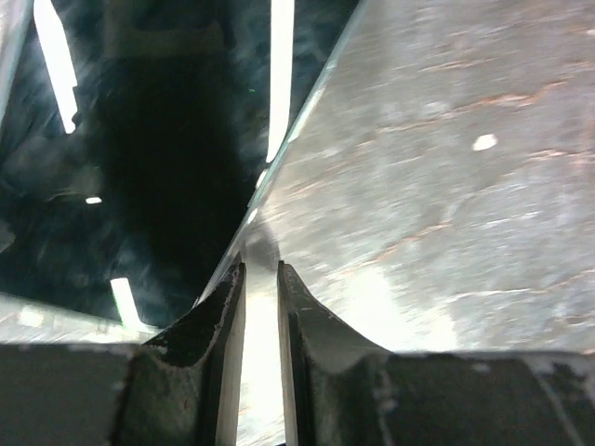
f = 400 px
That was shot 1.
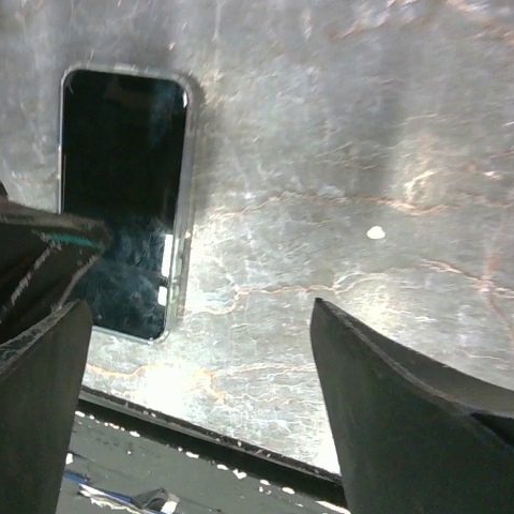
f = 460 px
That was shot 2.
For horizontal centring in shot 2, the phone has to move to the right.
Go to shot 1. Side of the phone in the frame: left.
